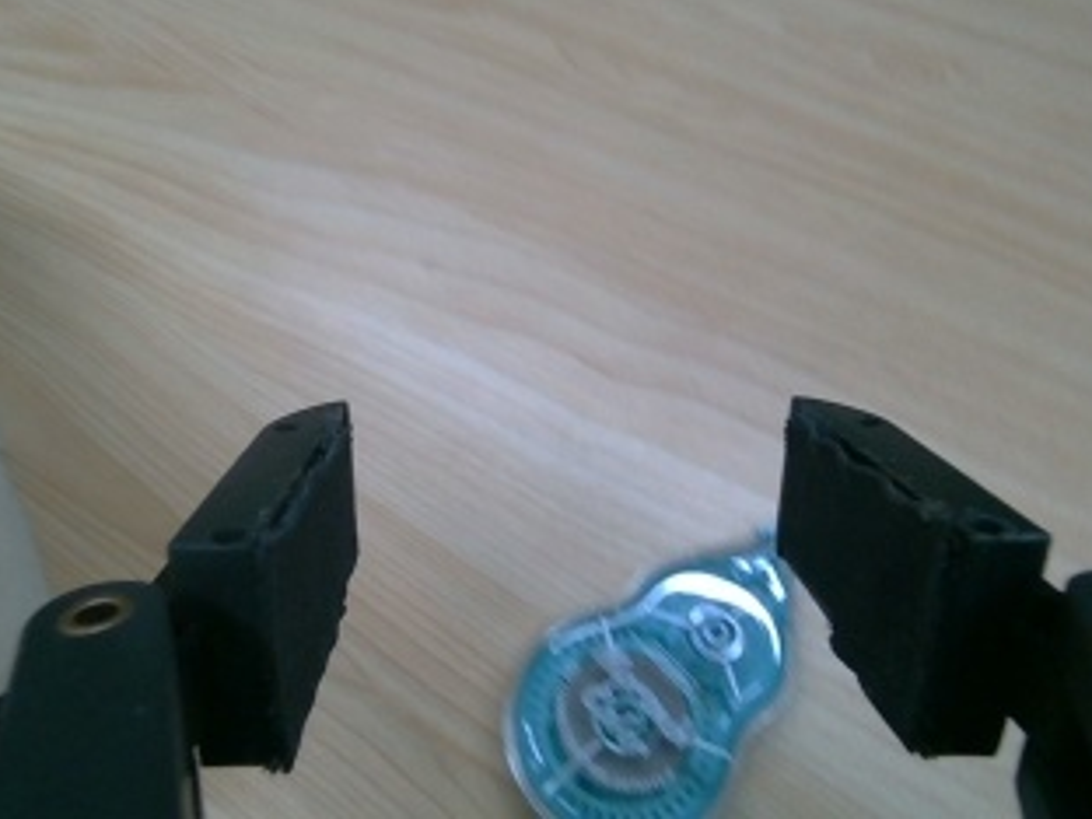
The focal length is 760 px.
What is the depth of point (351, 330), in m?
0.232
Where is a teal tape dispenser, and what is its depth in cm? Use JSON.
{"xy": [652, 677], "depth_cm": 17.6}
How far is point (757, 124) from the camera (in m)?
0.280
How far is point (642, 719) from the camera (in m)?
0.171
